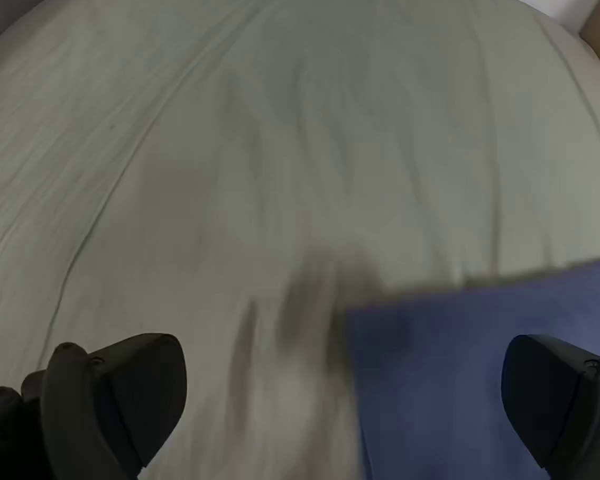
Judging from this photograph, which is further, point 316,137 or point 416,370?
point 316,137

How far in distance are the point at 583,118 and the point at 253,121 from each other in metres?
0.423

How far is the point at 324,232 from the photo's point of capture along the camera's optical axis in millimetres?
176

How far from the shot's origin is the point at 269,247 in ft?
0.562

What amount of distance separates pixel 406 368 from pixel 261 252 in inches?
3.98

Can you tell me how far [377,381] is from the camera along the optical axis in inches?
5.58

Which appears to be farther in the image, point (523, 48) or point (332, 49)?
point (523, 48)

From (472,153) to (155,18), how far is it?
1.224ft

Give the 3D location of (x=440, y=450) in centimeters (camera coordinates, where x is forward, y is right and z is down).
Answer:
(12.5, 6.8, 11.6)

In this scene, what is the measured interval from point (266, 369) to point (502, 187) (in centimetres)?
21.1

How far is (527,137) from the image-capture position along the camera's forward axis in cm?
22.2

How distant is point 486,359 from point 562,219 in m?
0.149

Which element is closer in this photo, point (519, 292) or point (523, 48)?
point (519, 292)

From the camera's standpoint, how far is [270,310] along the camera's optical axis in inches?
6.23

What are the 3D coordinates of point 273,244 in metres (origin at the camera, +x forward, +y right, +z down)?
(0.172, -0.015, 0.003)

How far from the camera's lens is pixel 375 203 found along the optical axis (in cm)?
18.5

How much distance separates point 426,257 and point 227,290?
0.117 meters

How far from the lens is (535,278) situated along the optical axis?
0.168 meters

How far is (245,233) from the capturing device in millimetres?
174

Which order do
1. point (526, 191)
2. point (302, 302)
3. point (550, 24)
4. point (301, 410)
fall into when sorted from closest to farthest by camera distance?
point (301, 410), point (302, 302), point (526, 191), point (550, 24)

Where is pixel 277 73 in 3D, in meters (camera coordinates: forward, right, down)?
(0.227, -0.023, -0.139)

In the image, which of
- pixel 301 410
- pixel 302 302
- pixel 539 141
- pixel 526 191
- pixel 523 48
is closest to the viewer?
pixel 301 410

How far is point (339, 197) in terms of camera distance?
0.185 m
